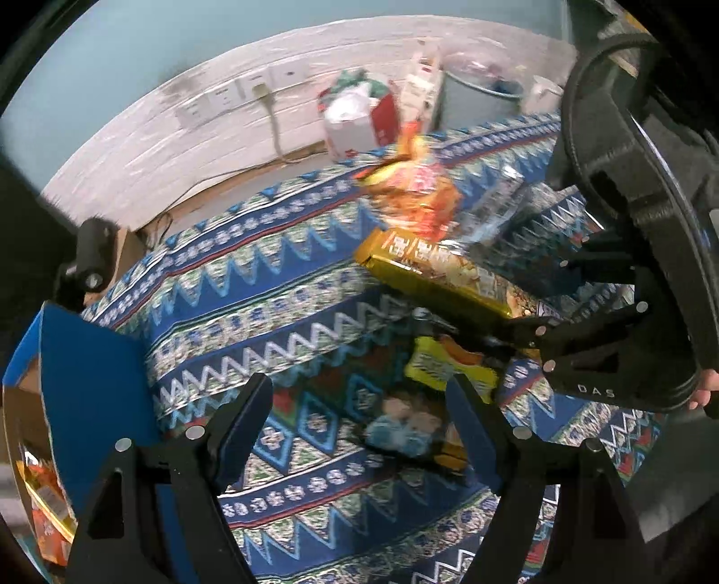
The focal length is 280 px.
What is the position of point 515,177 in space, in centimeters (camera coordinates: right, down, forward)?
(14.8, -11.8, 21.0)

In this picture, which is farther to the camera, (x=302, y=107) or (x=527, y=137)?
(x=302, y=107)

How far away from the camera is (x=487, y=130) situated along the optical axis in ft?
0.794

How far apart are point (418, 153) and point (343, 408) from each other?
184 mm

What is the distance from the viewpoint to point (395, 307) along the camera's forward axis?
0.672ft

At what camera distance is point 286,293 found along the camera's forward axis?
0.673 feet

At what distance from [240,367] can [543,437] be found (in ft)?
0.771

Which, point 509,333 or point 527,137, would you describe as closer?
point 509,333

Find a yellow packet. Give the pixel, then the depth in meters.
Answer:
(438, 366), 0.155 meters

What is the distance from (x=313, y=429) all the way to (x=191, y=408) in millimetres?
91

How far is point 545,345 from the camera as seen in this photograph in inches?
4.64

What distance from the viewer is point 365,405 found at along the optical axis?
0.179 meters

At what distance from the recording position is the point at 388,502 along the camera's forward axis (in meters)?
0.150

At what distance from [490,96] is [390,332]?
2.138 feet

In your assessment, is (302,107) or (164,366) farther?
(302,107)

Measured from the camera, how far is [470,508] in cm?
14.4

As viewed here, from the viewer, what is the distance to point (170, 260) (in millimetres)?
201

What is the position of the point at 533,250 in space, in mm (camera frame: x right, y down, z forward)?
(166, -49, 220)
